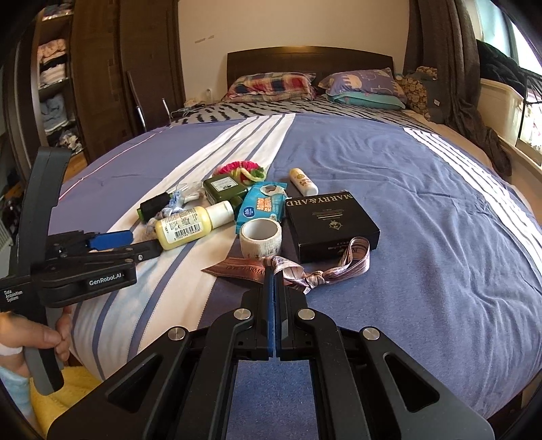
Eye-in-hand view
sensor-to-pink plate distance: no pink plate visible
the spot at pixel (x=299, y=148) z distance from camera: 40.2 centimetres
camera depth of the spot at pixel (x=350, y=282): 14.6 centimetres
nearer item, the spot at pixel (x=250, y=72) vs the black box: the black box
